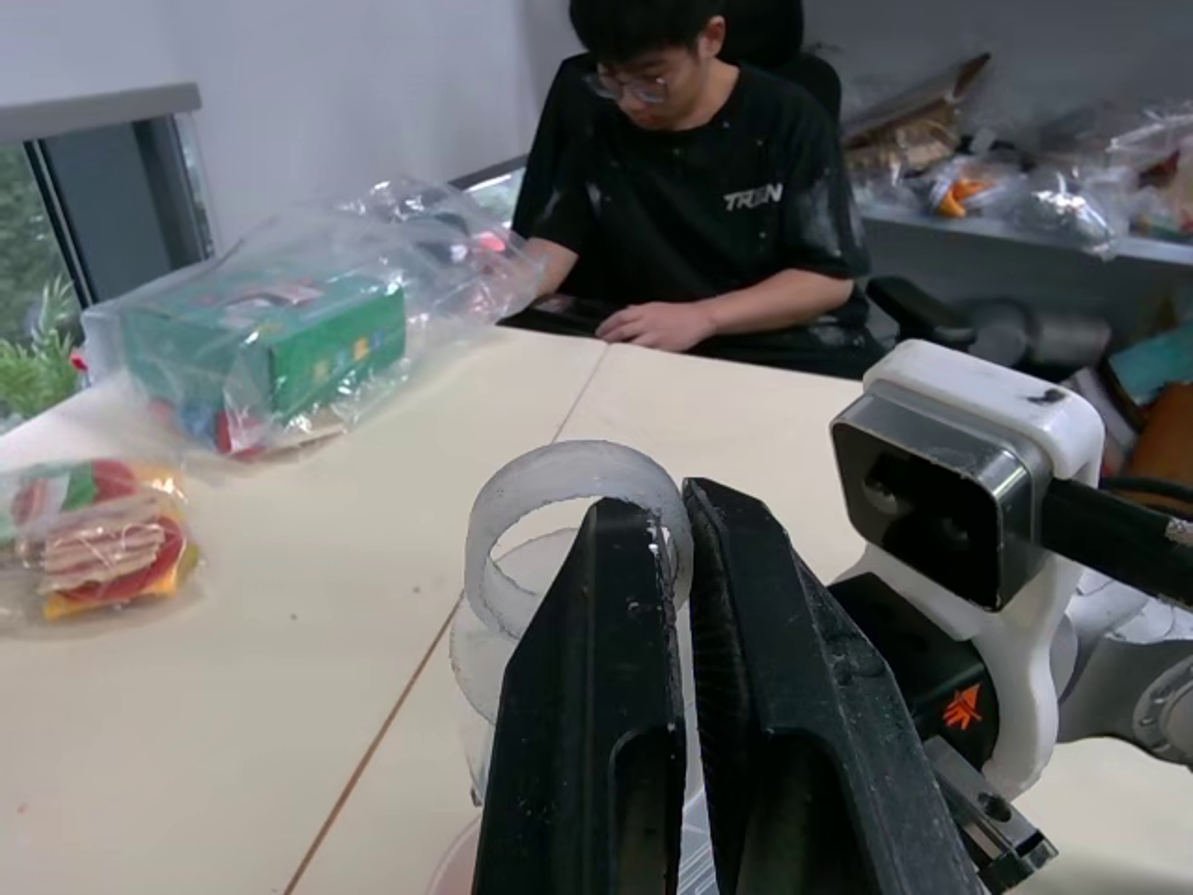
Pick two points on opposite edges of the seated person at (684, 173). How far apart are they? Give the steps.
Actual size ≈ 49.1 cm
Opposite edges: (532, 152), (853, 198)
Size in pixels = √((853 − 532)² + (198 − 152)²) = 324 px
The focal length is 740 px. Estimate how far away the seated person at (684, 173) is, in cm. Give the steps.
Depth = focal length × actual size ÷ size in pixels = 740 × 49.1 ÷ 324 = 112.1 cm
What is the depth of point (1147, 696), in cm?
21.1
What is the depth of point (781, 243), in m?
1.053
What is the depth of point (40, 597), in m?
0.365
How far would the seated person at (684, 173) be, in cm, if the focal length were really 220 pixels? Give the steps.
Depth = focal length × actual size ÷ size in pixels = 220 × 49.1 ÷ 324 = 33.3 cm
